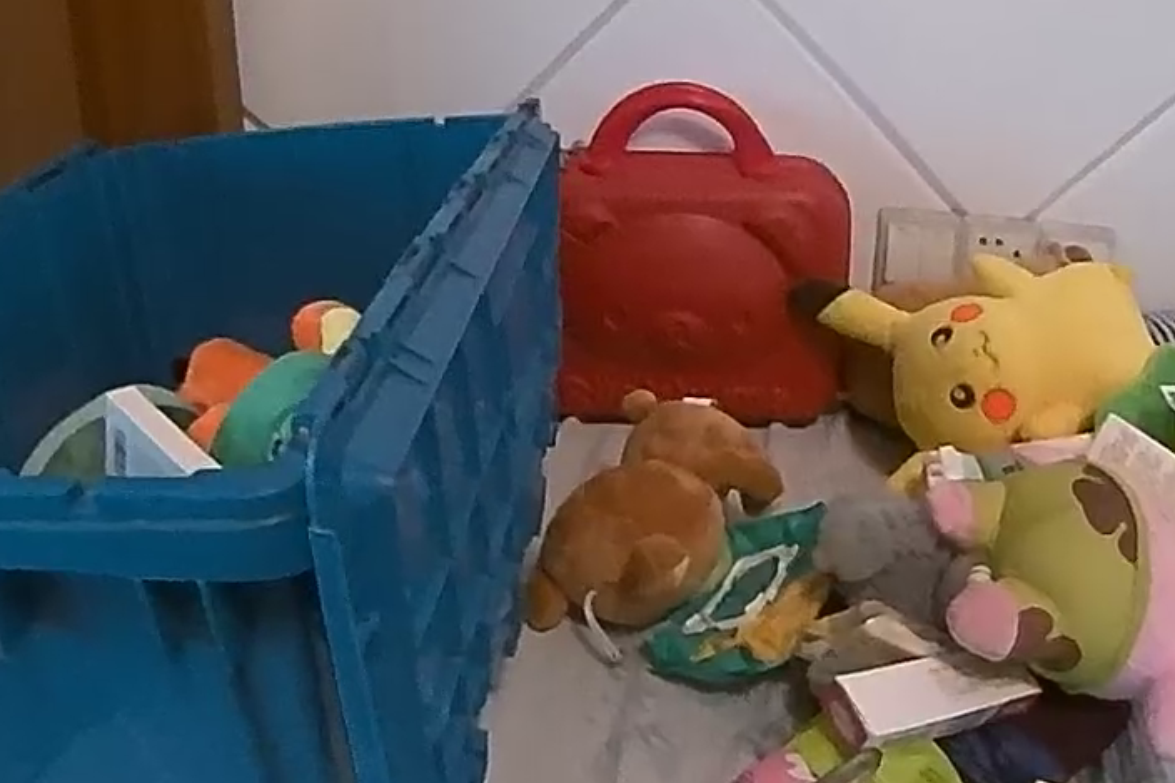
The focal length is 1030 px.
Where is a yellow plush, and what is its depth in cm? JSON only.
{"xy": [1003, 364], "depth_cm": 73.0}
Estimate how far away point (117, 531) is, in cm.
28.6
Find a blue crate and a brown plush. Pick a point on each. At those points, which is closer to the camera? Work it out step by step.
Blue crate: at (262, 658), depth: about 33.0 cm
Brown plush: at (680, 431), depth: about 71.2 cm
Compare the depths: 33.0 < 71.2
Answer: blue crate
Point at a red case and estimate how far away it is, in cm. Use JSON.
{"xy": [688, 251], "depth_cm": 82.2}
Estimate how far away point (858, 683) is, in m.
0.524
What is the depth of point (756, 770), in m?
0.540
